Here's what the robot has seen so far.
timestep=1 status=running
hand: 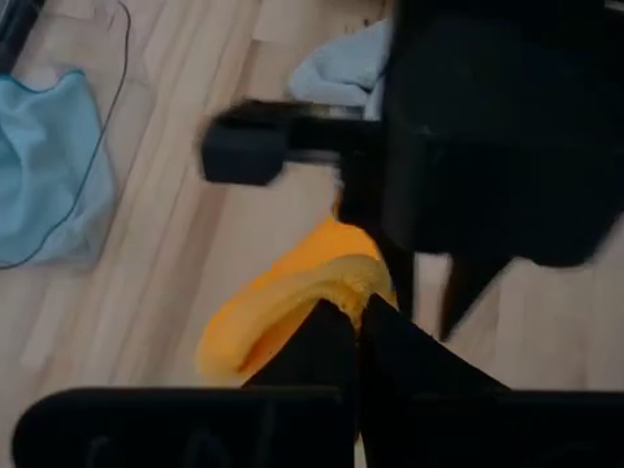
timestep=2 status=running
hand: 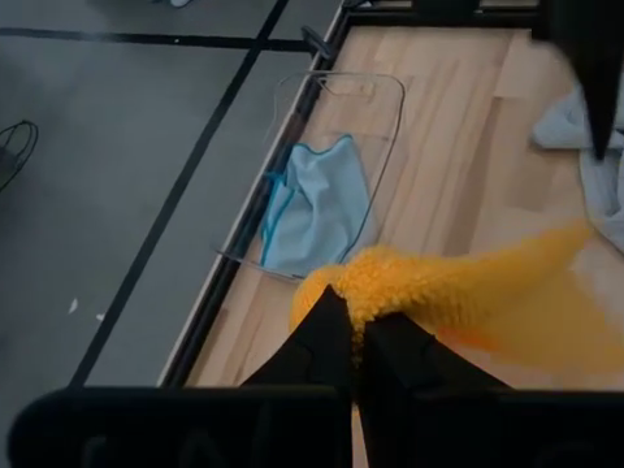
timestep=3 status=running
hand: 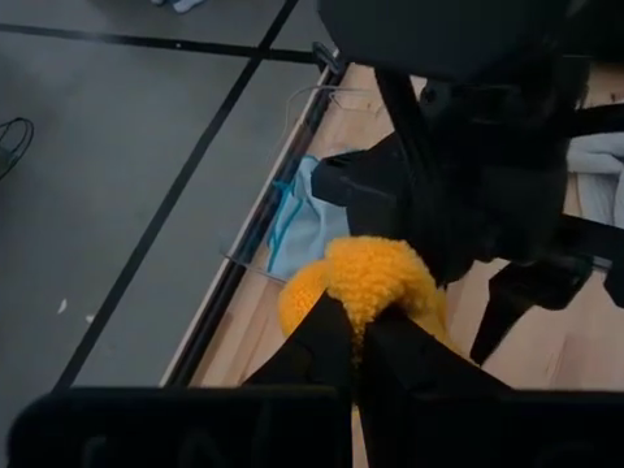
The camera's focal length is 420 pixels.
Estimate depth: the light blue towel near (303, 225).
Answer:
about 54 cm
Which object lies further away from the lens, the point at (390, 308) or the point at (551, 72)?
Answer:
the point at (551, 72)
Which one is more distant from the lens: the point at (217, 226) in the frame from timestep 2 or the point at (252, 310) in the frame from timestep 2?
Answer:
the point at (217, 226) in the frame from timestep 2
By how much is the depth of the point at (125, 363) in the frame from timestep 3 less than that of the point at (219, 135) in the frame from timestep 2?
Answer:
40 cm
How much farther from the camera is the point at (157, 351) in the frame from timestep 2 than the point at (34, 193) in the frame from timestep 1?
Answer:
120 cm
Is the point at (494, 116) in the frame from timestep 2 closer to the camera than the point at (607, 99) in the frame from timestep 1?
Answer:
no
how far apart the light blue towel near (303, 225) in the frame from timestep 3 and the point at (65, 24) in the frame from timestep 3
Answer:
about 336 cm
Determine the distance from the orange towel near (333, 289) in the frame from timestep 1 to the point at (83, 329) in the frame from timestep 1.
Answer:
about 38 cm
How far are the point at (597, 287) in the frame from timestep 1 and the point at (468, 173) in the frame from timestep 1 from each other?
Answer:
about 45 cm
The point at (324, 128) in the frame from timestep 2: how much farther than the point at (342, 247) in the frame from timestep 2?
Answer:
about 12 cm
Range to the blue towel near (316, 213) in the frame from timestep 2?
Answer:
about 51 cm
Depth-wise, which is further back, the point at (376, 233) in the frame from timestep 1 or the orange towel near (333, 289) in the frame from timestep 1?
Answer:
the point at (376, 233) in the frame from timestep 1
